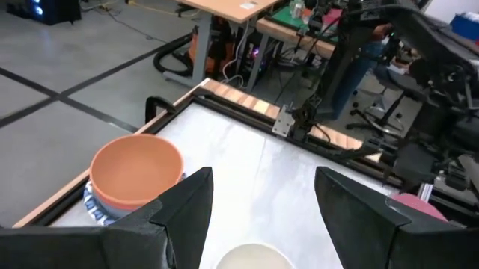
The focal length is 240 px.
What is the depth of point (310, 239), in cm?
53.3
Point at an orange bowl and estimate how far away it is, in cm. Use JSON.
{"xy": [137, 164], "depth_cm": 48.4}
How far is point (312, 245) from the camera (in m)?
0.52
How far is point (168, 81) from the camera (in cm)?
239.9
